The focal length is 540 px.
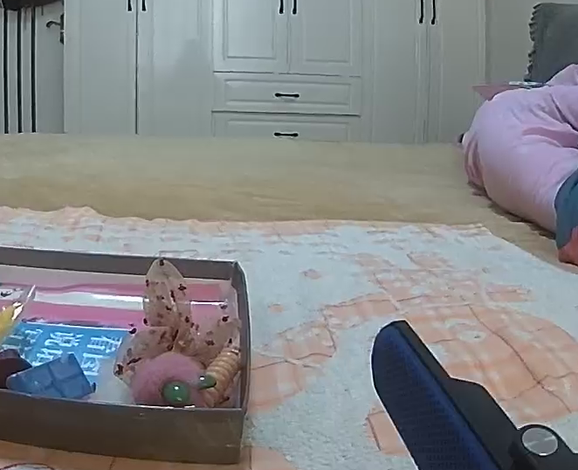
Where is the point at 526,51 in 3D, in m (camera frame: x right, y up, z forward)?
(1.262, 0.865, 2.442)

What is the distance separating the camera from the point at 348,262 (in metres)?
0.601

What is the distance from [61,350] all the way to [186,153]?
109.0 cm

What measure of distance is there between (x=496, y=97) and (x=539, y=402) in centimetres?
79.0

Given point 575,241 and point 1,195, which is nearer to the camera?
point 575,241

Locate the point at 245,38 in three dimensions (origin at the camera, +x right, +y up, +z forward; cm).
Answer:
(-19.9, 101.5, 265.3)

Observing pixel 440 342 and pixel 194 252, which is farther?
pixel 194 252

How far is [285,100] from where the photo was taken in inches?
108.96

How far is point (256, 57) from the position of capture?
2.687 m

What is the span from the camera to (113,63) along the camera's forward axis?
2584 millimetres

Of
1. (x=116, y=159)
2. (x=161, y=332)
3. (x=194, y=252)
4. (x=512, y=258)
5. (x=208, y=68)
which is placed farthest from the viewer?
(x=208, y=68)

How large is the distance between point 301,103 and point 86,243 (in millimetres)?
2319

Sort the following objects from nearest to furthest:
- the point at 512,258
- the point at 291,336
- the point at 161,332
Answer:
1. the point at 161,332
2. the point at 291,336
3. the point at 512,258

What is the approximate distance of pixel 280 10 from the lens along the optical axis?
264.0 centimetres

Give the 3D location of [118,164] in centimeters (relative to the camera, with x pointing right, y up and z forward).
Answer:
(-38.5, 15.8, 116.5)

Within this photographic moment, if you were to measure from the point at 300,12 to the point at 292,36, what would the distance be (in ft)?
0.449

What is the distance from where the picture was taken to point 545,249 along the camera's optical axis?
71.7cm

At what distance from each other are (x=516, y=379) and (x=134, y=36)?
8.685 ft

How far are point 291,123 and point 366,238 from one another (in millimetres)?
2175

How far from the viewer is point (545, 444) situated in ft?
0.240

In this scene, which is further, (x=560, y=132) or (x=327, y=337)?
(x=560, y=132)

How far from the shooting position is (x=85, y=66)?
101.00 inches

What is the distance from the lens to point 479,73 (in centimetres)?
287.0
